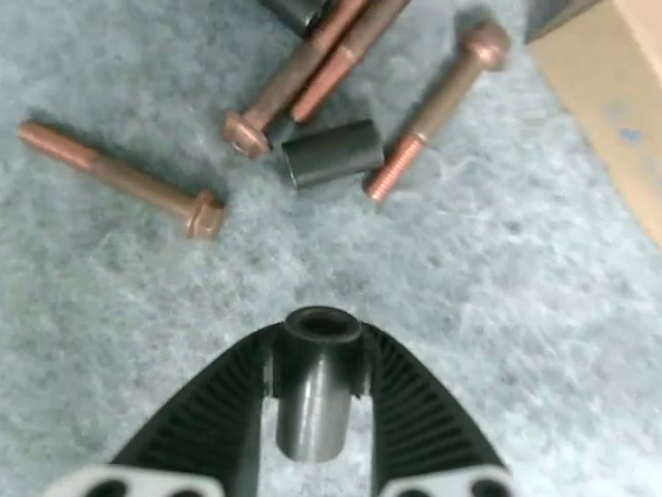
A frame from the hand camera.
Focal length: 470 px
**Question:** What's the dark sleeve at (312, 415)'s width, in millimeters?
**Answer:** Around 21 millimeters.

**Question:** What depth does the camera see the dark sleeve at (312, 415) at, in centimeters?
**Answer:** Around 11.4 centimeters.

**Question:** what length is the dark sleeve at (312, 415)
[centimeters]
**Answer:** Around 4.0 centimeters.

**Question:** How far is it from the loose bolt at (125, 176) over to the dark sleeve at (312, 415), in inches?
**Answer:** Around 4.2 inches.

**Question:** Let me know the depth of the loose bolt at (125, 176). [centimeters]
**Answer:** Around 16.2 centimeters.

